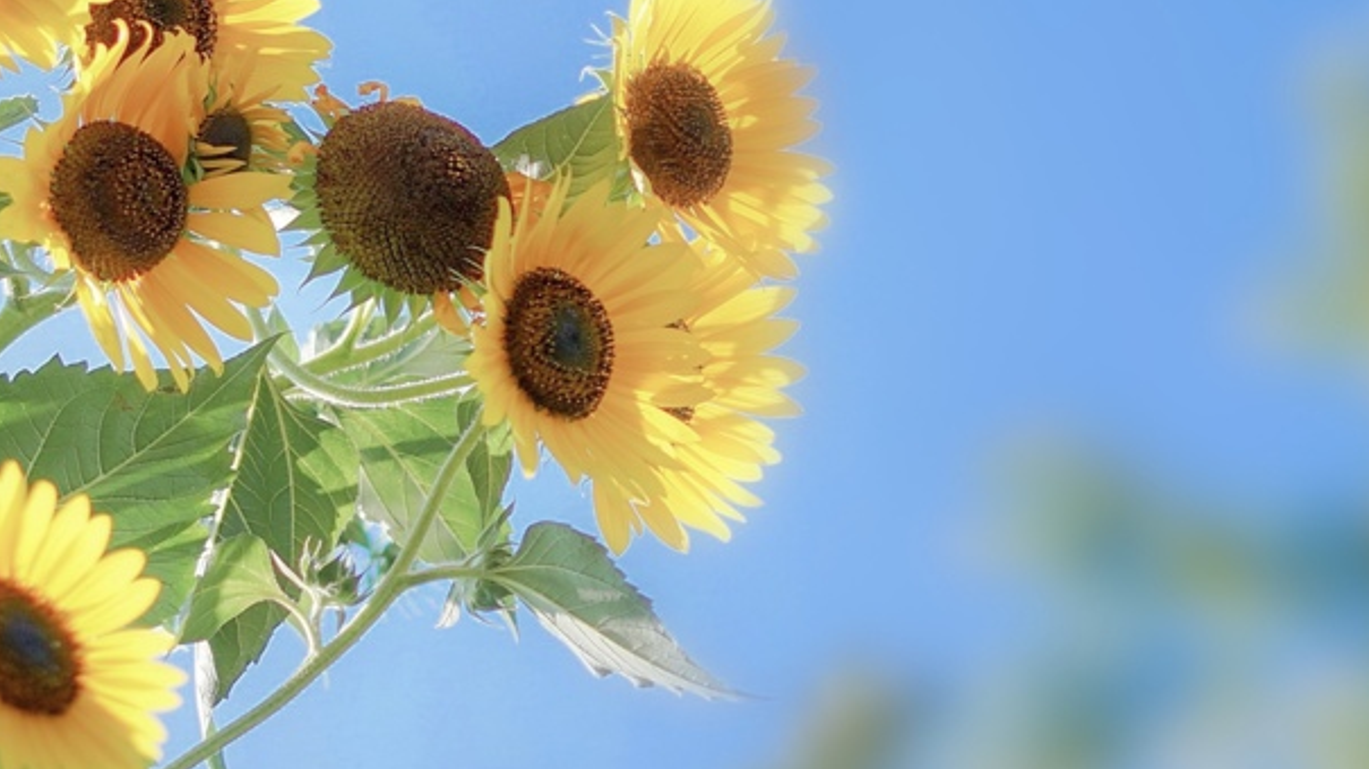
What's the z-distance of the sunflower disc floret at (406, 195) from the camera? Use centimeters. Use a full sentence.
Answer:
The sunflower disc floret at (406, 195) appears at a camera distance of 112.7 centimetres.
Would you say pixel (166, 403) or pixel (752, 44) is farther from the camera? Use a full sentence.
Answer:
Of pixel (166, 403) and pixel (752, 44), the one farther from the camera is pixel (752, 44).
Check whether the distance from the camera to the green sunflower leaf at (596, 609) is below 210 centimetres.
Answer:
Yes.
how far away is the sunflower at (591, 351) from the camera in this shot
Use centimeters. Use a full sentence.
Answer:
The camera sees the sunflower at (591, 351) at a depth of 111.6 centimetres.
